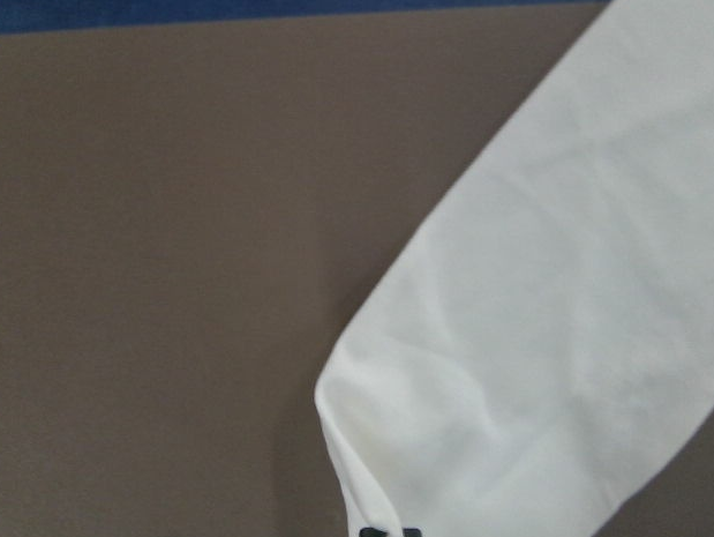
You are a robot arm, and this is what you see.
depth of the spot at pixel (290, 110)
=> 15.1 cm
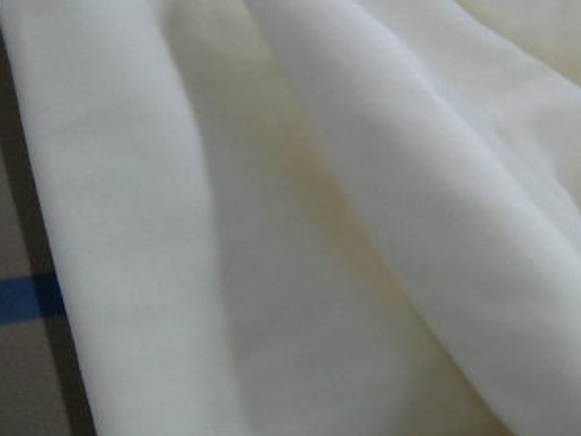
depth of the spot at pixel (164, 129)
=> 18.9 cm
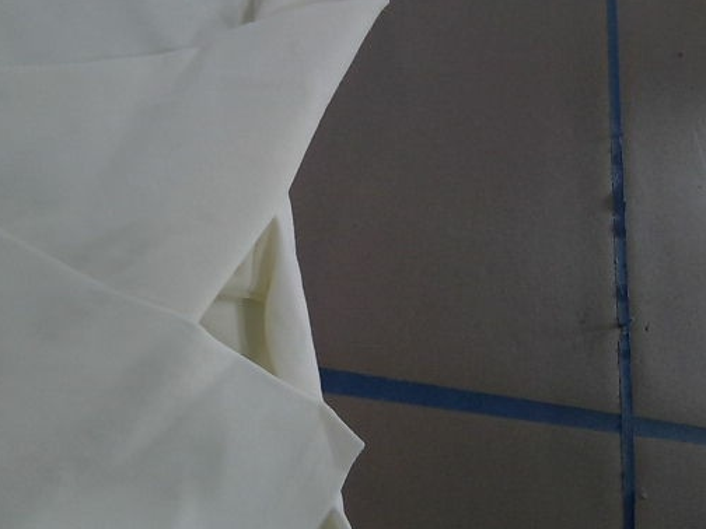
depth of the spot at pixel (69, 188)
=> 21.3 cm
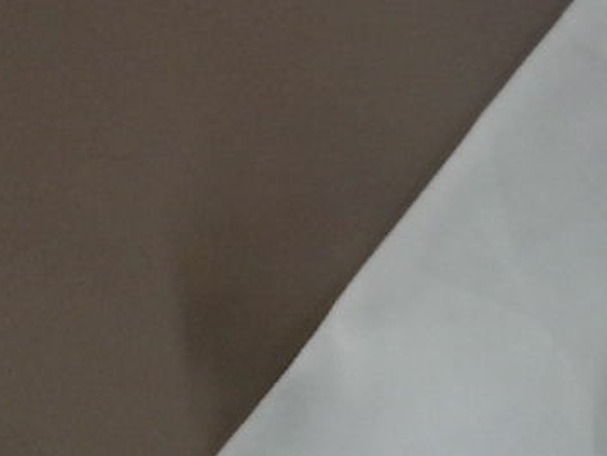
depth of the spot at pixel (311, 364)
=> 16.5 cm
